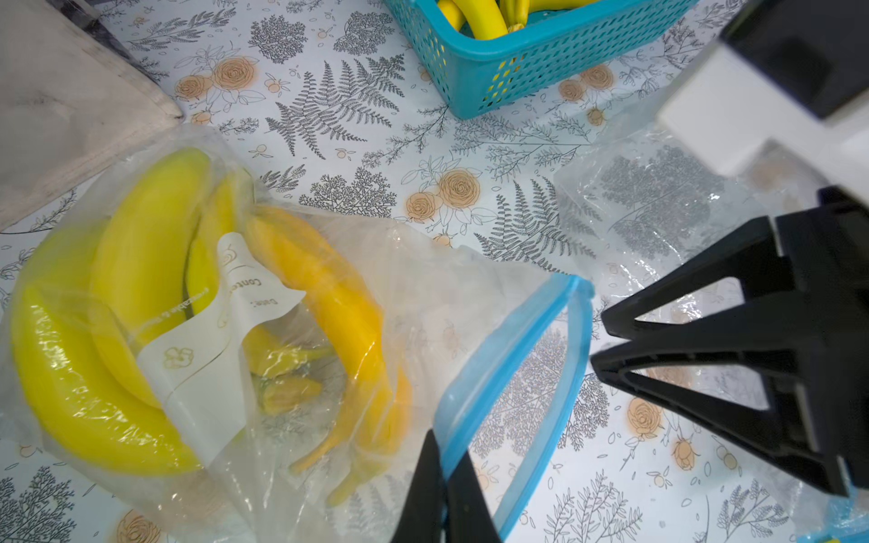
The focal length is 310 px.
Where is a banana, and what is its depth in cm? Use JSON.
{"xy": [137, 276], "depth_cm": 17.3}
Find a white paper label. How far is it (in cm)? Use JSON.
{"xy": [191, 368], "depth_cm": 16.4}
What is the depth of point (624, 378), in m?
0.159
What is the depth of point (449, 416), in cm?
8.9
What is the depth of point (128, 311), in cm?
16.7
